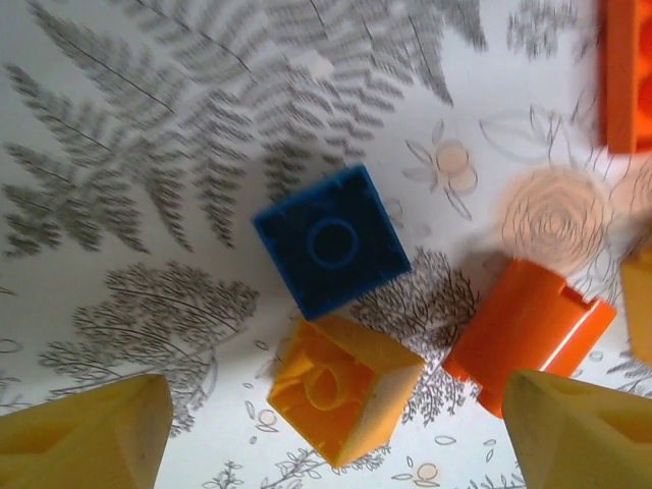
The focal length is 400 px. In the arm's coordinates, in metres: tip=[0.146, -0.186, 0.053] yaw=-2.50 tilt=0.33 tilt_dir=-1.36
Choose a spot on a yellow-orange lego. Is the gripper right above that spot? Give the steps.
Yellow-orange lego: at (347, 377)
Where the gripper would land: (324, 349)
Gap right in the image ~ 0.006 m
Gap up in the image ~ -0.006 m
Image right, in the arm's axes = (cos(yaw), sin(yaw)) = (cos(-2.50), sin(-2.50)) = (-0.801, -0.598)
Image up, in the arm's axes = (-sin(yaw), cos(yaw)) = (0.598, -0.801)
Move = gap right * image right + gap up * image up = 0.006 * (-0.801, -0.598) + (-0.006) * (0.598, -0.801) = (-0.008, 0.001) m
Target = tip + move = (0.146, -0.186) + (-0.008, 0.001) = (0.138, -0.185) m
Distance to move = sqrt((-0.008)**2 + 0.001**2) = 0.008 m
Lined up (within 0.02 m)? 0.008 < 0.02, so yes
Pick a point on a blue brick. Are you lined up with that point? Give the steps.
Blue brick: at (331, 241)
Where the gripper would land: (324, 349)
Gap right in the image ~ 0.001 m
Gap up in the image ~ 0.033 m
Image right, in the arm's axes = (cos(yaw), sin(yaw)) = (cos(-2.50), sin(-2.50)) = (-0.801, -0.598)
Image up, in the arm's axes = (-sin(yaw), cos(yaw)) = (0.598, -0.801)
Move = gap right * image right + gap up * image up = 0.001 * (-0.801, -0.598) + 0.033 * (0.598, -0.801) = (0.019, -0.027) m
Target = tip + move = (0.146, -0.186) + (0.019, -0.027) = (0.165, -0.213) m
Distance to move = sqrt(0.019**2 + (-0.027)**2) = 0.033 m
Lined up (within 0.02 m)? 0.033 >= 0.02, so no
